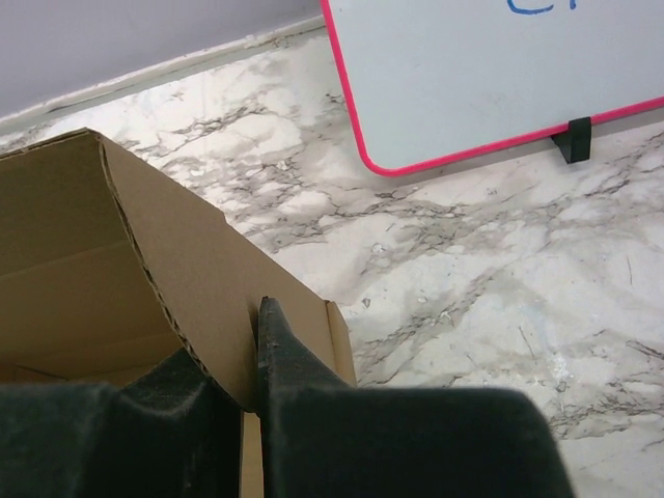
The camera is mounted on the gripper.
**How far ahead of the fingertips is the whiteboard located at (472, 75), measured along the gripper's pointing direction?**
~217 mm

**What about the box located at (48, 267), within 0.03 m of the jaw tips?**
no

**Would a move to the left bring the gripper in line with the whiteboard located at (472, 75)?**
no

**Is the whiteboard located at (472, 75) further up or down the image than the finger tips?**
up

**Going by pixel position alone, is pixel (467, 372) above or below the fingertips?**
below

